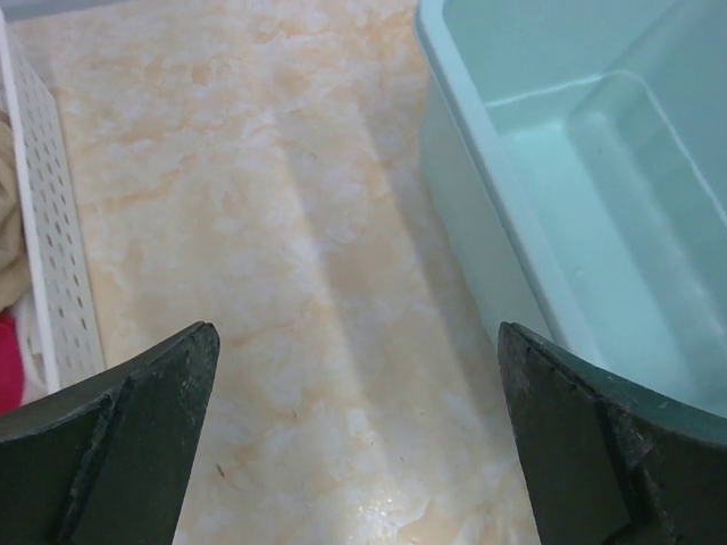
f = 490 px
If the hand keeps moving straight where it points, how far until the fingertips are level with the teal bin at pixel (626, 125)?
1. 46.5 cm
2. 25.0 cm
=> 2
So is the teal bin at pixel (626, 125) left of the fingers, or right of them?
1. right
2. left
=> 1
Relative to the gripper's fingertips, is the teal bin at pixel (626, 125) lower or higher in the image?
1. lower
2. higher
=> 2
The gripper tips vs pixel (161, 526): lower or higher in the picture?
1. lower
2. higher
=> 2
